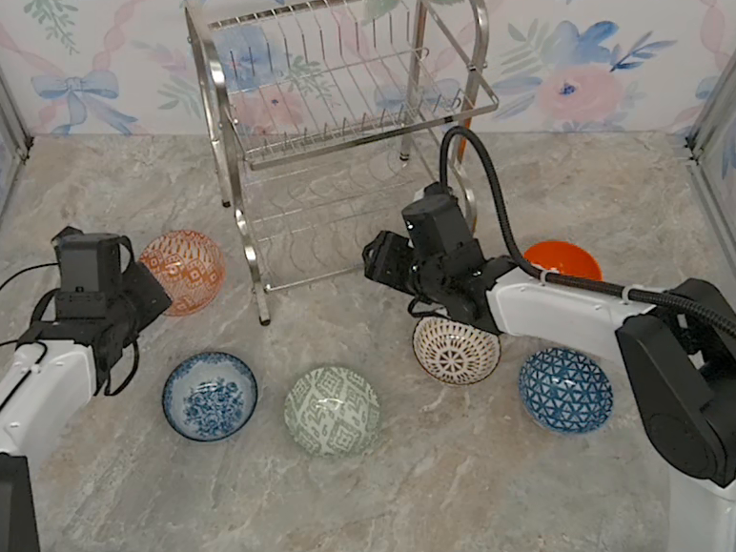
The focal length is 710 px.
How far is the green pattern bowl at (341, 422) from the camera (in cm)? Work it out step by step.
Edge pixels: (341, 376), (341, 467)
Physical span: about 11.1 cm
Span in the image = 467 - 376 = 91 px
Depth = focal length * physical span / span in the image = 710 * 11.1 / 91 = 86.6 cm
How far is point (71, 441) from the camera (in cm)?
89.9
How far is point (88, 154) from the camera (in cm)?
121.4
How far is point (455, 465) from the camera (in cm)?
88.1
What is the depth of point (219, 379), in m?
0.929
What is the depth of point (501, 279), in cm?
71.8
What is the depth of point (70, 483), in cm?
86.6
